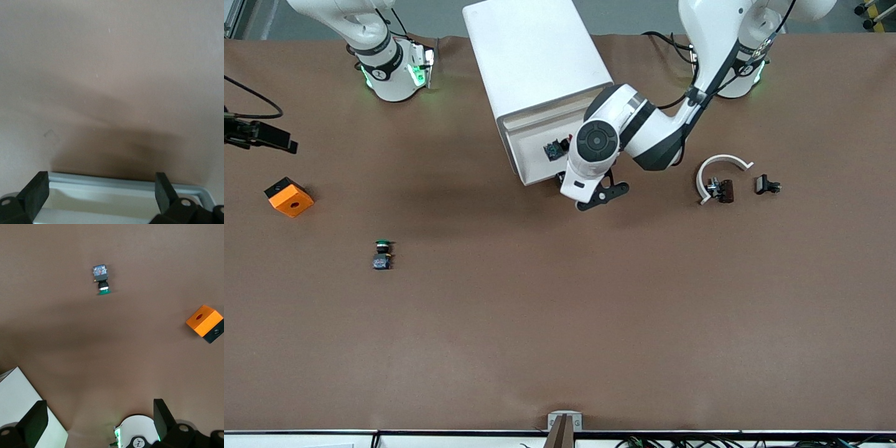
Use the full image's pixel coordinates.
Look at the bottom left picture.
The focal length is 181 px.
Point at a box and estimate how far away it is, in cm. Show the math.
Location: (207, 323)
Edge pixels: (196, 312), (219, 335)
Size in the image = √((219 − 196)² + (335 − 312)²) = 33 px
Actual size ≈ 9.1 cm
Depth = focal length × actual size ÷ size in the image = 181 × 9.1 ÷ 33 = 49.9 cm
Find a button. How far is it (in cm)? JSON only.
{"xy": [101, 280], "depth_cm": 49.4}
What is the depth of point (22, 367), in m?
0.64
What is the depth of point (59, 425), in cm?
71.7
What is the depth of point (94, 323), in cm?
56.9
